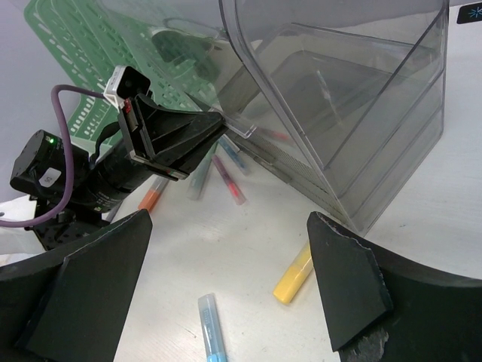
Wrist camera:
Operator: Could you tell me how far to the left or right the blue marker located at <209, 320> is from the fingers?
Robot: The off-center distance of the blue marker located at <209, 320> from the gripper centerline is 34 millimetres to the left.
Operator: Please say whether the yellow highlighter located at <300, 268> lies to the right of the robot's hand. Write 1 for yes and 0 for no.
Robot: 1
Operator: From the tips of the fingers, how far forward along the approach axis is the orange highlighter located at <160, 184>?
Robot: Measured along the approach axis, the fingertips are short of the orange highlighter located at <160, 184> by 267 millimetres.
Operator: Does the TCP fall short of the yellow highlighter located at <300, 268> after 80 millimetres along its heading? Write 1 for yes and 0 for no.
Robot: 0
